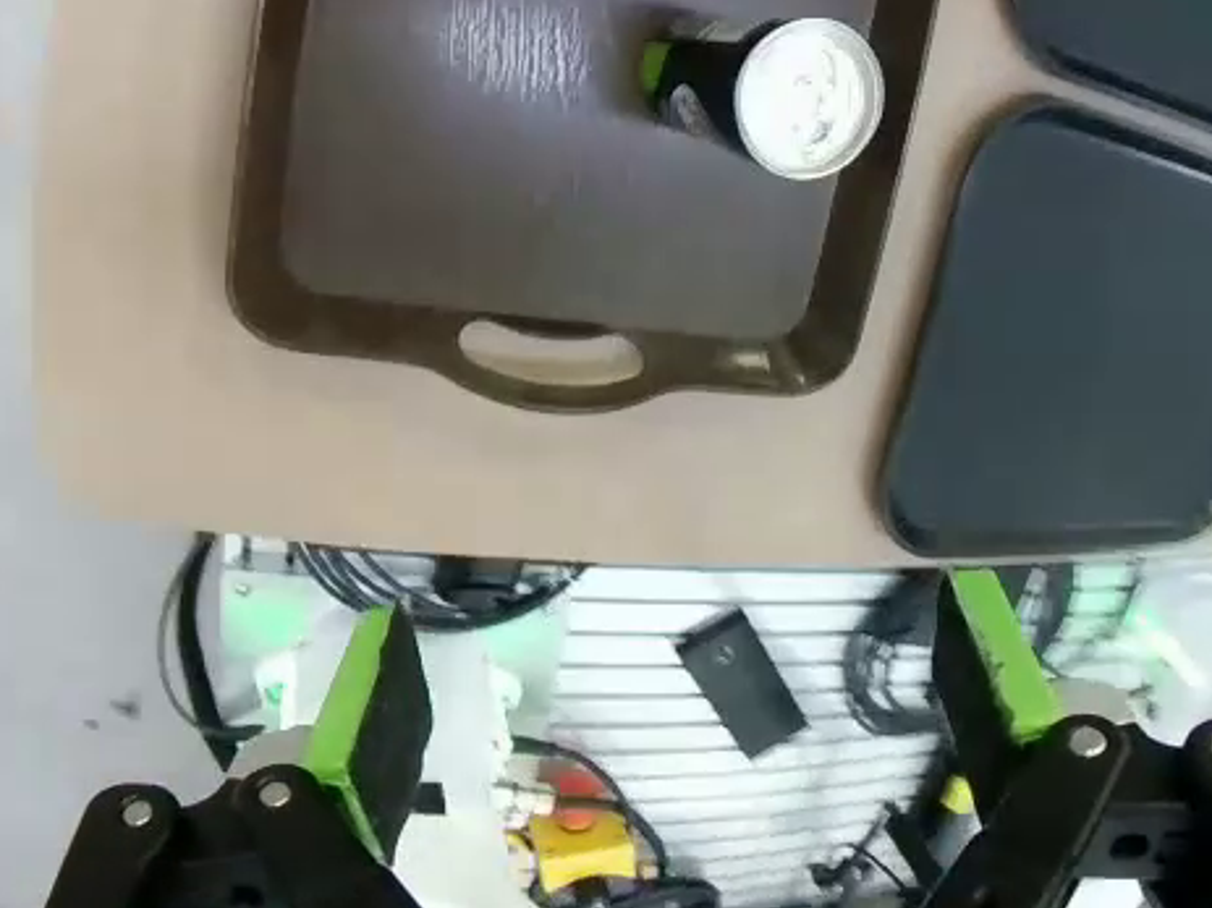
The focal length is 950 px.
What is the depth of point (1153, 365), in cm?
52.2
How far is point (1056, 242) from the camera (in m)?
0.474
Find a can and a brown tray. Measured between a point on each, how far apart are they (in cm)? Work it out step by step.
Can: pixel (791, 90), depth ≈ 28.9 cm
Brown tray: pixel (454, 166), depth ≈ 38.9 cm
Difference in the image plane ≈ 12.2 cm
Depth difference = 38.9 − 28.9 = 10.0 cm
Straight-line distance = √(difference in the image plane² + depth difference²) = √(12.2² + 10.0²) = 15.8 cm
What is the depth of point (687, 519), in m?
0.476
